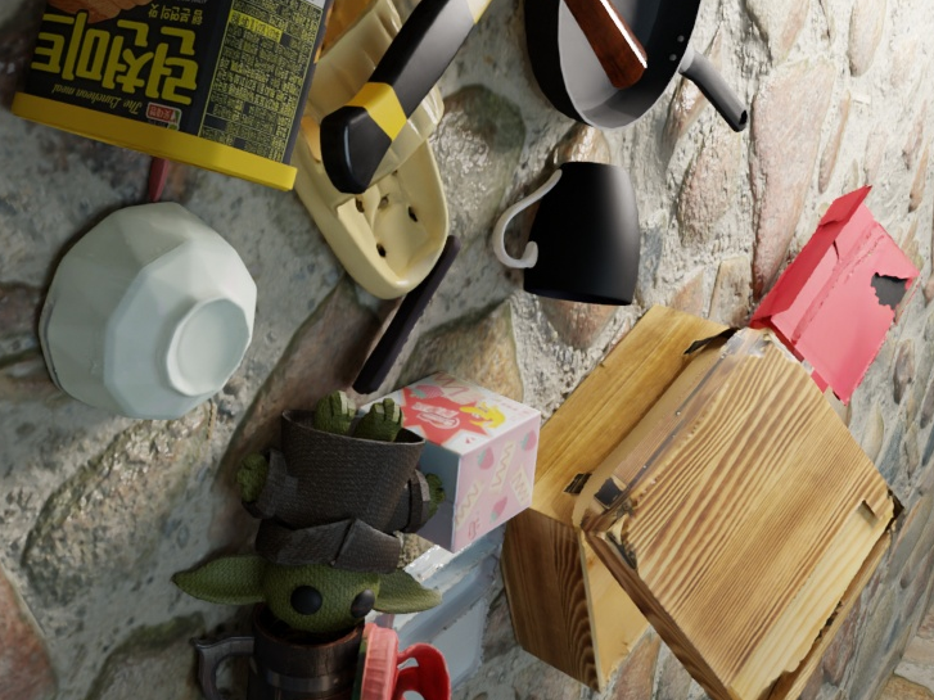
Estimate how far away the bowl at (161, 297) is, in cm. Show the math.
Edge pixels: (40, 310), (256, 310)
Actual span ≈ 11.1 cm
Span in the image = 256 - 40 = 216 px
Focal length ≈ 1180 px
Distance from the camera = focal length * actual span / span in the image = 1180 * 11.1 / 216 = 60.6 cm
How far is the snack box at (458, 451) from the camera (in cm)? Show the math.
Edge pixels: (451, 375), (451, 552)
Actual span ≈ 12.4 cm
Span in the image = 552 - 375 = 177 px
Distance from the camera = focal length * actual span / span in the image = 1180 * 12.4 / 177 = 82.7 cm
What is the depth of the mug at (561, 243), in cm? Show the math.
Edge pixels: (489, 236), (640, 236)
Actual span ≈ 11.3 cm
Span in the image = 640 - 489 = 151 px
Distance from the camera = focal length * actual span / span in the image = 1180 * 11.3 / 151 = 88.3 cm
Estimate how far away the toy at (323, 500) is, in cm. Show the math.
Edge pixels: (180, 589), (435, 591)
Actual span ≈ 15.9 cm
Span in the image = sqrt((435 - 180)^2 + (591 - 589)^2) = 255 px
Distance from the camera = focal length * actual span / span in the image = 1180 * 15.9 / 255 = 73.6 cm
